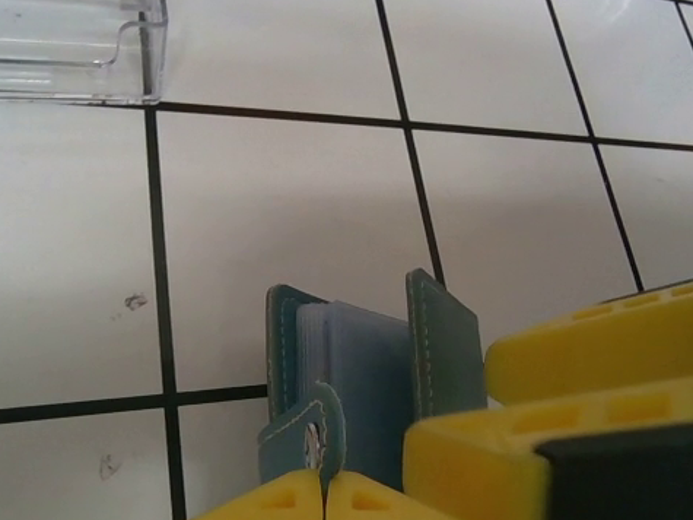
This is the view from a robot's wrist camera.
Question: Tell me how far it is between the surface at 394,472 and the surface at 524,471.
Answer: 2.8 inches

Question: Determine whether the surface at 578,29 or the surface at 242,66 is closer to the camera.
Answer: the surface at 242,66

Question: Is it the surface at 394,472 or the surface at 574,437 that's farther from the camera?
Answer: the surface at 394,472

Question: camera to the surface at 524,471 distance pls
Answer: 2.8 inches

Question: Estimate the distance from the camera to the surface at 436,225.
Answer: 8.8 inches

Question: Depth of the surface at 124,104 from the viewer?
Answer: 7.6 inches

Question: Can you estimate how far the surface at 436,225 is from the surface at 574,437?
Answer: 6.0 inches

